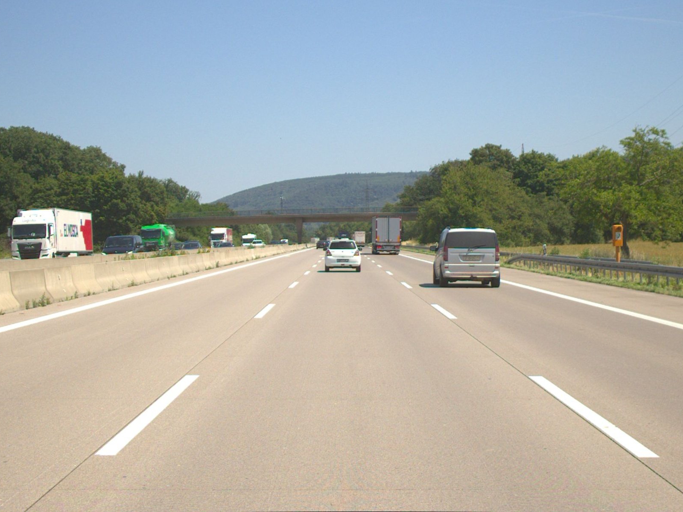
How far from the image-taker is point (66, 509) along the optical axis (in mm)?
8206

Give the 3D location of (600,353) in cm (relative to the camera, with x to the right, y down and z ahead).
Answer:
(341, 128, 1917)

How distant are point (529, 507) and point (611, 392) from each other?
6349 millimetres

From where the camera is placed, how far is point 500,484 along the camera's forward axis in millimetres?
9138

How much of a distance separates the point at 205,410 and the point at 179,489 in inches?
155

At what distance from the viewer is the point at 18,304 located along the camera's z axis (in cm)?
2957

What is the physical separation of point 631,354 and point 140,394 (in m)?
7.68

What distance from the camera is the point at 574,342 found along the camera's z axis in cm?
2107

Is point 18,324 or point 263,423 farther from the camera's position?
point 18,324

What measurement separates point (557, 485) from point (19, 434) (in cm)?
439

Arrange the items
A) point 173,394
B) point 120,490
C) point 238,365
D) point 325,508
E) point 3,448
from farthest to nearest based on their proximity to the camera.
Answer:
point 238,365, point 173,394, point 3,448, point 120,490, point 325,508

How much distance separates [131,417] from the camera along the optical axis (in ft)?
40.2

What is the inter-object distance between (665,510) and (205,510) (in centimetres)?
257

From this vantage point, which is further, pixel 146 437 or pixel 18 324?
pixel 18 324

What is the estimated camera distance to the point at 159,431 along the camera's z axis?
11.4 m

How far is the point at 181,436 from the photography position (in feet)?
36.5

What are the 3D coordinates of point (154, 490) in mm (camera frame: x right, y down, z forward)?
(-1128, 1409, 8848)

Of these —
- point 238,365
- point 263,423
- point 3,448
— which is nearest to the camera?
point 3,448

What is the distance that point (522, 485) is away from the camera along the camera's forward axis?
9.03 m

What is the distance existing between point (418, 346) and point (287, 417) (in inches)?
324

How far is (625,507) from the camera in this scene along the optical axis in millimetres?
8250

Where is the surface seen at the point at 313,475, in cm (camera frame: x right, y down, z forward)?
(-18, 140, 937)

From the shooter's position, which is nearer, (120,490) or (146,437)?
(120,490)
